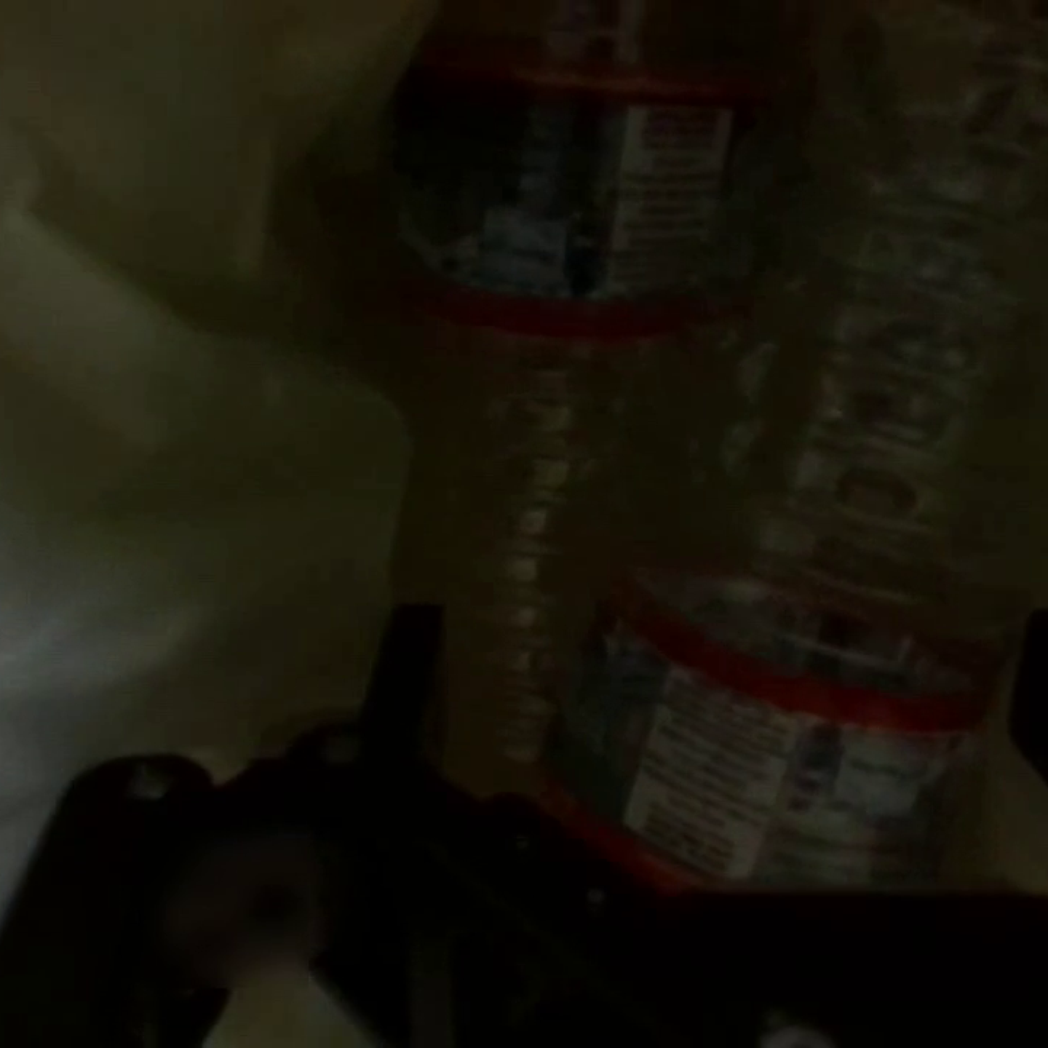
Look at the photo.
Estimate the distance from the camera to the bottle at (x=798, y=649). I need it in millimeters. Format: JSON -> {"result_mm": 148}
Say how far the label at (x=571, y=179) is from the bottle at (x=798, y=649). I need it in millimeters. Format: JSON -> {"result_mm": 71}
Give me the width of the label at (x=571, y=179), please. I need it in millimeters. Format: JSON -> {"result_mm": 29}
